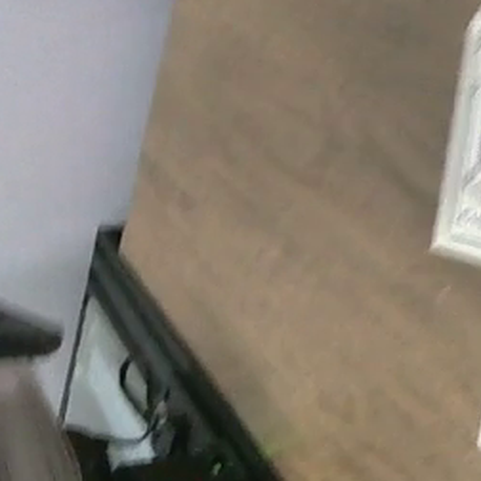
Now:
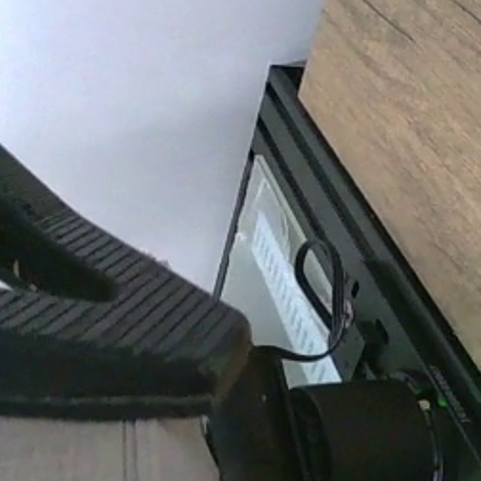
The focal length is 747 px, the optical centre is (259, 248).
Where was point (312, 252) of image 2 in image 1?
[133, 364]
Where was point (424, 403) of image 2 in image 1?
[217, 466]
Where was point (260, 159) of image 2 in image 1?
[93, 301]
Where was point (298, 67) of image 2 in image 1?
[117, 231]
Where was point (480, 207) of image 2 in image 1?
[244, 318]
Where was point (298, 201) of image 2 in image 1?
[123, 331]
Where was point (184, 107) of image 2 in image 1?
[25, 263]
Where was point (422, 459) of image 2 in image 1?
out of view
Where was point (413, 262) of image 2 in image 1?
[206, 365]
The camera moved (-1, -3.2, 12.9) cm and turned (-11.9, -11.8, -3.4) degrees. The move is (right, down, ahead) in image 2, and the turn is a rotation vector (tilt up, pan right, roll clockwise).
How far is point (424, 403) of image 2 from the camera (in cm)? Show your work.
Same point in image 1: (217, 466)
Lens distortion: small
Without the rotation = (217, 466) rotated by (11.9, 11.8, 3.4) degrees = (363, 307)
Shift in y = 307 - 403 = -96 px
Pixels from centre = 307 - 248 = 59 px
Depth = (focal length · move down - pixels from centre · move ahead) / shift = (747 · (-3.2) - 59 · 12.9) / (-96) = (-2390.4 - 761.1) / (-96) = -3151.5 / (-96) = 32.8 cm
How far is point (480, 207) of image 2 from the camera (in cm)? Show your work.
Same point in image 1: (244, 318)
Lens distortion: small
Without the rotation = (244, 318) rotated by (11.9, 11.8, 3.4) degrees = (401, 165)
Shift in x = 401 - 480 = -79 px
Pixels from centre = 401 - 259 = 142 px
Depth = (focal length · move right - pixels from centre · move ahead) / shift = (747 · (-1) - 142 · 12.9) / (-79) = (-747 - 1831.8) / (-79) = -2578.8 / (-79) = 32.6 cm
